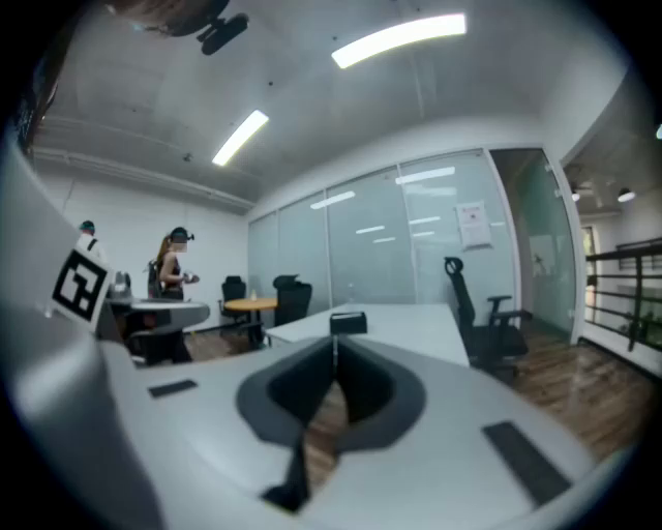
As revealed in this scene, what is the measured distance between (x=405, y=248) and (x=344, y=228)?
82.6 cm

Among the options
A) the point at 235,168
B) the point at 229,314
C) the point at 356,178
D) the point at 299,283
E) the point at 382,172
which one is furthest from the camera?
the point at 229,314

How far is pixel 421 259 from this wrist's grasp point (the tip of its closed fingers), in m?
1.70

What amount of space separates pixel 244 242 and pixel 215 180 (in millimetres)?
1658

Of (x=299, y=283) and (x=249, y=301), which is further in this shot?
(x=249, y=301)

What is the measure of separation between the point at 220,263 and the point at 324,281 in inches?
96.84

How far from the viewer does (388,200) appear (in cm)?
173.9

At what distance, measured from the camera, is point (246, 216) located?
11.311 feet

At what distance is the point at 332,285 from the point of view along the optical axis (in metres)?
2.09

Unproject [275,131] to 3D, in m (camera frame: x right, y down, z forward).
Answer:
(-1.050, -2.293, 2.173)

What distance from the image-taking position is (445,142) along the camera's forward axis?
1.36m

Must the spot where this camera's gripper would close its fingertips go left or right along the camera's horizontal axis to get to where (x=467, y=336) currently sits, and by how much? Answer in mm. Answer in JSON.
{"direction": "right", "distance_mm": 1010}

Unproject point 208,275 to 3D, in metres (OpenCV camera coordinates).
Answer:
(-2.622, 0.294, 2.688)

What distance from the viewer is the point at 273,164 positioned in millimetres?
2958

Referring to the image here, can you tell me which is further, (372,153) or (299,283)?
(372,153)

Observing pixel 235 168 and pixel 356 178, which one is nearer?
pixel 356 178

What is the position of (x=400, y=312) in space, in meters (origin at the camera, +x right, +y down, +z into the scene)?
(0.506, 0.388, 1.112)

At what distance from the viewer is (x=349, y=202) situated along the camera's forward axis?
2.02m

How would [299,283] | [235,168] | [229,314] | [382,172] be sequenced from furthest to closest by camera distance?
[229,314] → [235,168] → [382,172] → [299,283]

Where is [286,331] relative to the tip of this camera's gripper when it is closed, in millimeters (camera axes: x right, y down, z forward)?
(-279, 355, 730)

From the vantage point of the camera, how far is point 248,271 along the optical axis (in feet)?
10.63

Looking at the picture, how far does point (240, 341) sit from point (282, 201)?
2.62 metres

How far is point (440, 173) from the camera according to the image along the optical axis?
56.01 inches

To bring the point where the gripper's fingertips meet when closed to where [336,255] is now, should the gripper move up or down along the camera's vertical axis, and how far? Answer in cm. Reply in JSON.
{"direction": "up", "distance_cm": 14.1}

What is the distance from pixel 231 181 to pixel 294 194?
80.92 inches

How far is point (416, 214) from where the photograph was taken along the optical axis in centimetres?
157.0

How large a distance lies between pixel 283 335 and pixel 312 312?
1.52 meters
